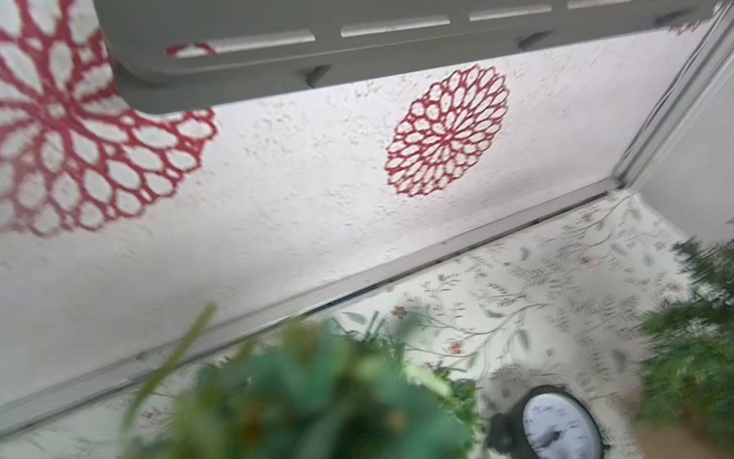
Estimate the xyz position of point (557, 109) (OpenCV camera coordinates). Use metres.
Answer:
(0.229, -0.137, 0.499)

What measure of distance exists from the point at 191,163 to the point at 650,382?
1.488ft

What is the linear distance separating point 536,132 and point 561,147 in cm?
7.6

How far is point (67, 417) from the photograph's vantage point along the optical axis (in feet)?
1.289

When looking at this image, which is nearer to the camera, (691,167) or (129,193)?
(129,193)

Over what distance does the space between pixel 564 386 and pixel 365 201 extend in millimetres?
294

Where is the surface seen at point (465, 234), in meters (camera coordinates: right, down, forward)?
(0.141, 0.006, 0.604)

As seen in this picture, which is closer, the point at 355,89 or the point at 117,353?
the point at 355,89

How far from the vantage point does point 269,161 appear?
0.362 m

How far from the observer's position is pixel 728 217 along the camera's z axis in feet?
2.192

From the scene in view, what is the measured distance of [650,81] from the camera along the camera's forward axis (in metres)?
0.564

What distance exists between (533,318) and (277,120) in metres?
0.382

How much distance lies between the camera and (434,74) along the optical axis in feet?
1.231

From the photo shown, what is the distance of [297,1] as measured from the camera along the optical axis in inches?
7.61

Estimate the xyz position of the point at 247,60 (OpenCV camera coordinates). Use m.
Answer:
(-0.053, -0.070, 0.180)

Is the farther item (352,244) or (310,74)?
(352,244)

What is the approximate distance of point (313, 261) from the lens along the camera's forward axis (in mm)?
494

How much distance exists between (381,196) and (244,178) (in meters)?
0.160

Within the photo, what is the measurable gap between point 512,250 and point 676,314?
0.228 metres

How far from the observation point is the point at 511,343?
1.625 ft

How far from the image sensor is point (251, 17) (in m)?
0.184

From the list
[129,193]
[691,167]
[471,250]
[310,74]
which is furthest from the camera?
[691,167]

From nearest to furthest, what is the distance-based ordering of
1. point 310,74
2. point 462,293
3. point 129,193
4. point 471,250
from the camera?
point 310,74 < point 129,193 < point 462,293 < point 471,250
